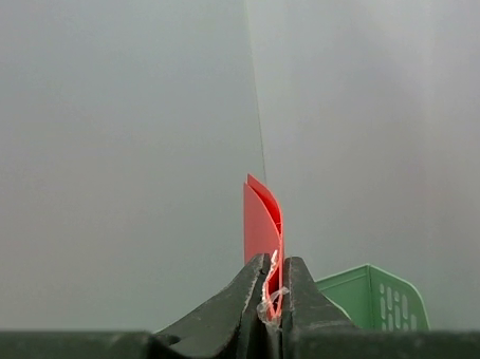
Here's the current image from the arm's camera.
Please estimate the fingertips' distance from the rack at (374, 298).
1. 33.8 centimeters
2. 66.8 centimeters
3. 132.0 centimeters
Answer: 1
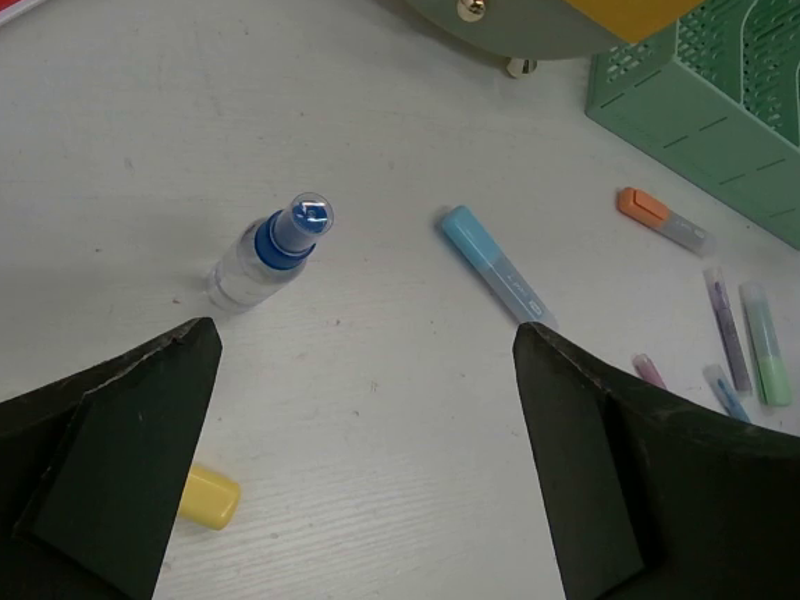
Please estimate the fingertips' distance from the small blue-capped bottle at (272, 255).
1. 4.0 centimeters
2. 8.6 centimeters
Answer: 2
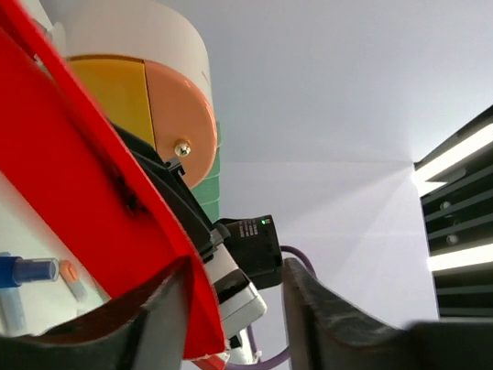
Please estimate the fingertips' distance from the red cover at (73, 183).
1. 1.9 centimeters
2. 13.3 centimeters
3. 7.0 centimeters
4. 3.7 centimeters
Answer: 3
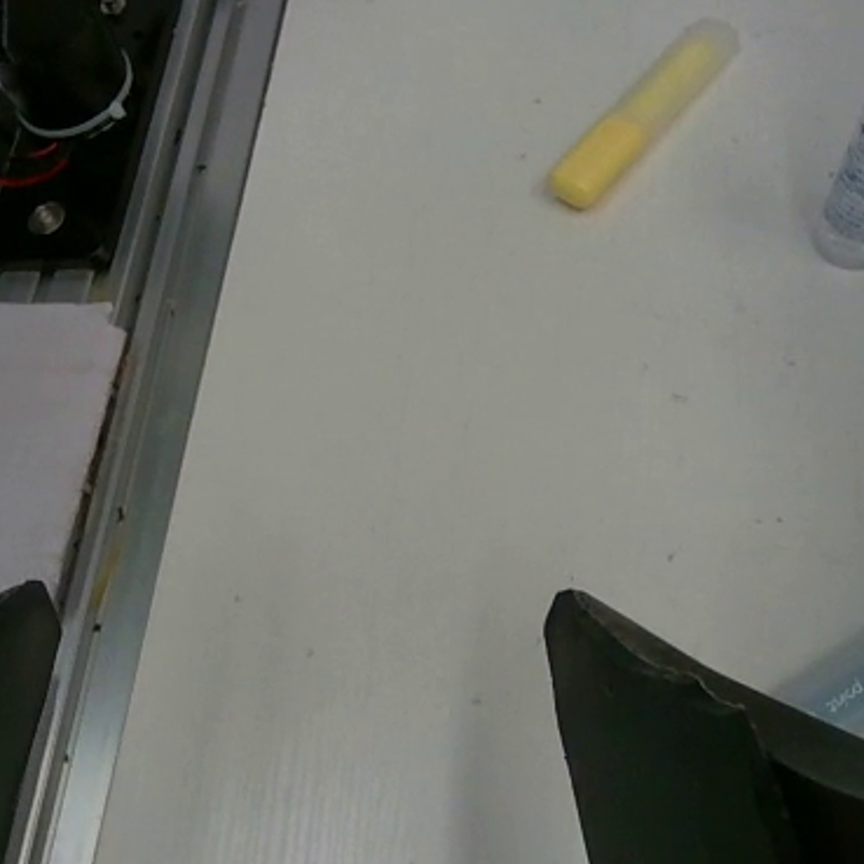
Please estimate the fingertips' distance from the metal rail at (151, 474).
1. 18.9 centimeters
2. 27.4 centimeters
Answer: 2
